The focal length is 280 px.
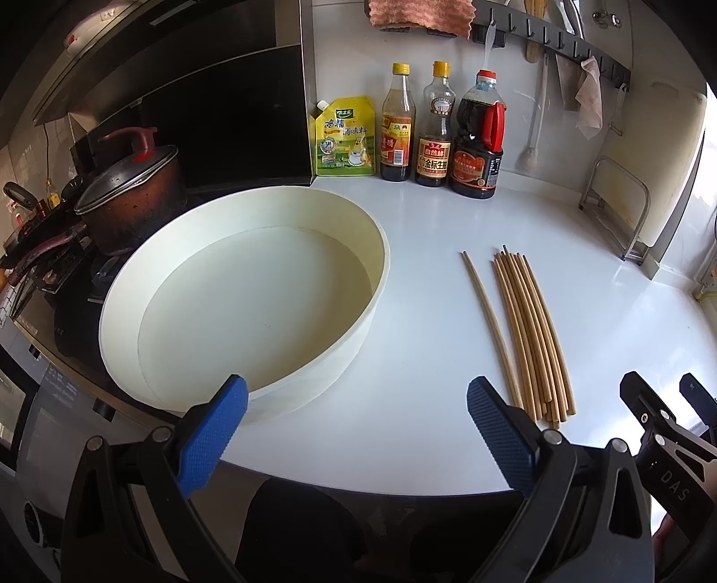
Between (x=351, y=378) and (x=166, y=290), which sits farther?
(x=166, y=290)

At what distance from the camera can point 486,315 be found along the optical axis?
27.8 cm

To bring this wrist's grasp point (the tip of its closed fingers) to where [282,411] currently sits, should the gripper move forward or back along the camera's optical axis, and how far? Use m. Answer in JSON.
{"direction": "forward", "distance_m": 0.058}

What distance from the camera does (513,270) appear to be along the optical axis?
31.6cm

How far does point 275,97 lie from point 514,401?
590 millimetres

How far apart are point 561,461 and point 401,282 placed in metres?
0.27

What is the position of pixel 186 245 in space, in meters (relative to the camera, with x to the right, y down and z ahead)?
(-0.225, -0.072, 0.306)

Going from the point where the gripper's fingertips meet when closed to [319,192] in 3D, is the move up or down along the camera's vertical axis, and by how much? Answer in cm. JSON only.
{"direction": "up", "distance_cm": 16.3}

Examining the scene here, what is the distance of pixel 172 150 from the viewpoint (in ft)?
0.94

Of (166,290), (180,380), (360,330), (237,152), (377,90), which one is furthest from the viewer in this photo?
(237,152)

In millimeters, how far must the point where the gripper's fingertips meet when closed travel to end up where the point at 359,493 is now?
110

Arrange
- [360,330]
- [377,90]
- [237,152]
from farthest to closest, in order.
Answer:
[237,152] → [377,90] → [360,330]

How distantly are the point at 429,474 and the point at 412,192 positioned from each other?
461mm

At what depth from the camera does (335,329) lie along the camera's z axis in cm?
23.7

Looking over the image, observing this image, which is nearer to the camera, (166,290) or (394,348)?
(394,348)

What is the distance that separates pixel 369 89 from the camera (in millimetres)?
439

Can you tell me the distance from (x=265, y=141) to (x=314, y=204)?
0.939ft

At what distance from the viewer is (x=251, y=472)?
0.17m

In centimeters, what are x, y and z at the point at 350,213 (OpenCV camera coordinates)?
(-0.8, -9.4, 28.6)

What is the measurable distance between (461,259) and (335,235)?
0.17 metres

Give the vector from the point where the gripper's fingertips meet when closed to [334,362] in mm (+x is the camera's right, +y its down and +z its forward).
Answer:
(-14, 4, 40)

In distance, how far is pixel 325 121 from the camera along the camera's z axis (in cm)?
48.1

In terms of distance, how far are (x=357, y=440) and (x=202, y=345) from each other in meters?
0.16

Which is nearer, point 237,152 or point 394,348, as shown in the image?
point 394,348

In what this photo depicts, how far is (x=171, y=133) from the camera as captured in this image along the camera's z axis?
440mm

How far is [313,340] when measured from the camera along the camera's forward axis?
9.00 inches

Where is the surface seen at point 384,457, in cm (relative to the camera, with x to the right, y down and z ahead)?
(2.0, 11.8, 18.2)
